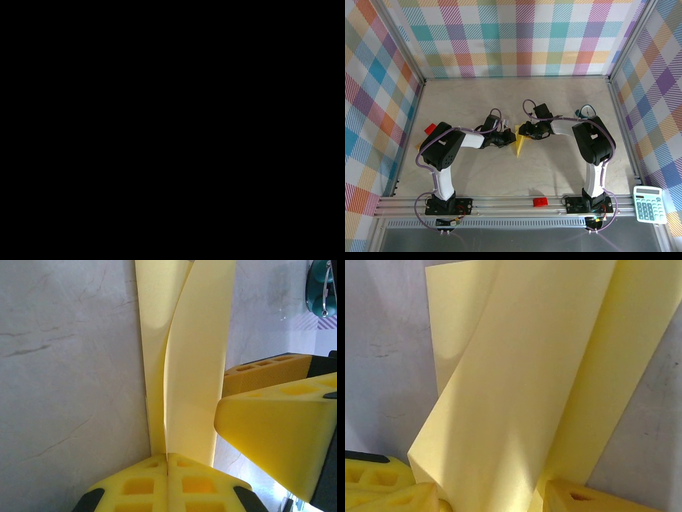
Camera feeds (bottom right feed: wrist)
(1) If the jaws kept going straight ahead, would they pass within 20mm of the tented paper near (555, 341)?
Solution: No
